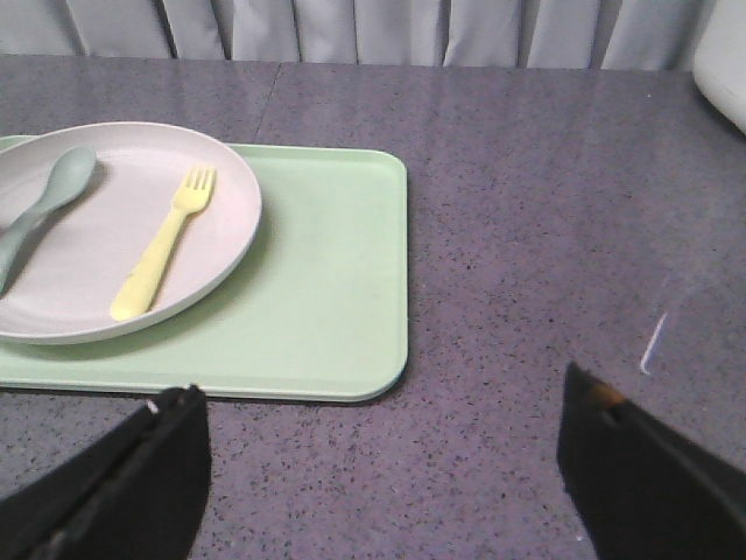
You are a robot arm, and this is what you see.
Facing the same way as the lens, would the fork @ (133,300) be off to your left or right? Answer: Left.
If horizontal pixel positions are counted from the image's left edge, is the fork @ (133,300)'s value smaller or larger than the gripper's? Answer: Smaller.
